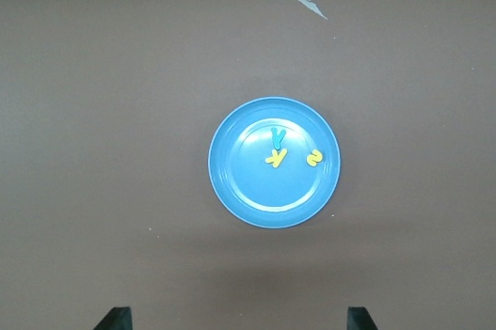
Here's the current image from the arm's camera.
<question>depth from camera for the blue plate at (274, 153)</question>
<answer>55.7 centimetres.</answer>
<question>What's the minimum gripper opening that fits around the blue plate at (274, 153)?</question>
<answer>19.6 centimetres.</answer>
